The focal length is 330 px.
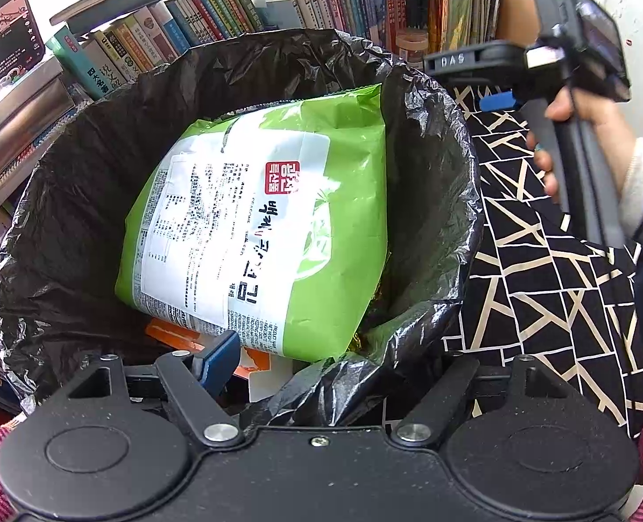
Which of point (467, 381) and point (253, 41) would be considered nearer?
point (467, 381)

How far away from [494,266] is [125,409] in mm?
383

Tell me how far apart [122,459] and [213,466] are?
0.018m

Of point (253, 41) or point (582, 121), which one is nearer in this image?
point (582, 121)

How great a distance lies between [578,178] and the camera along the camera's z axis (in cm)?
15.7

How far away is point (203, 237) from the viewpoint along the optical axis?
0.196 meters

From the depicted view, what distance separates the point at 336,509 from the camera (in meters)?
0.041

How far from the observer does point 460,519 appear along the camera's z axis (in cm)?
3.6

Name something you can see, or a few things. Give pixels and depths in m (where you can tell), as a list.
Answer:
- patterned tabletop (565, 309): 0.307 m
- bin liner (78, 192): 0.195 m
- green snack packet (277, 225)

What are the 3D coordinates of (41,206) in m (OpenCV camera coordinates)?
(-0.193, -0.037, 0.166)

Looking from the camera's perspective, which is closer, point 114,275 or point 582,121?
point 582,121

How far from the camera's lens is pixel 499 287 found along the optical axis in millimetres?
336

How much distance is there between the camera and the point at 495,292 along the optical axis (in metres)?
0.333

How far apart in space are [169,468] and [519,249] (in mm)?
420

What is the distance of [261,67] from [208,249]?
0.157 m

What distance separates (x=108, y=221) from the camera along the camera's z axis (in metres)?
0.220

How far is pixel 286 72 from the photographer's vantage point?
0.239 meters

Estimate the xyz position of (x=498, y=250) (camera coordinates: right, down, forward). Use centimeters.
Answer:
(21.7, -1.3, 36.5)
